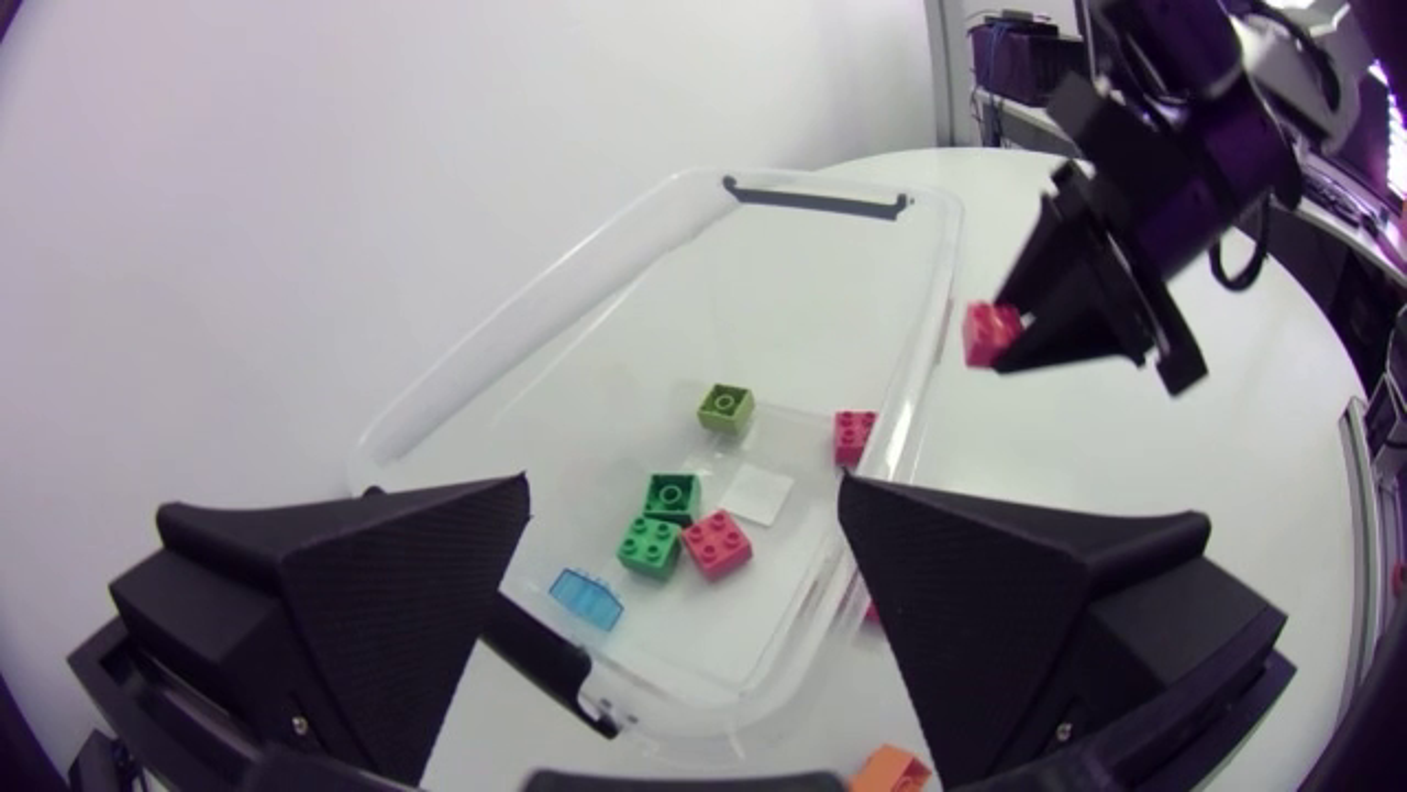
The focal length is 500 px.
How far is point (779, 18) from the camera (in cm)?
67.3
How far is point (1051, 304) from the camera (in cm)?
18.0
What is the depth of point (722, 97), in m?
0.644
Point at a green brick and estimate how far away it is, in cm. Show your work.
Location: (647, 551)
Edges: (624, 537), (679, 555)
Span in pixels = sqrt((679 - 624)^2 + (555 - 537)^2) = 58 px
Physical span: about 3.5 cm
Distance = focal length * physical span / span in pixels = 500 * 3.5 / 58 = 30.2 cm
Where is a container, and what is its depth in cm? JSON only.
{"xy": [759, 282], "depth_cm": 31.1}
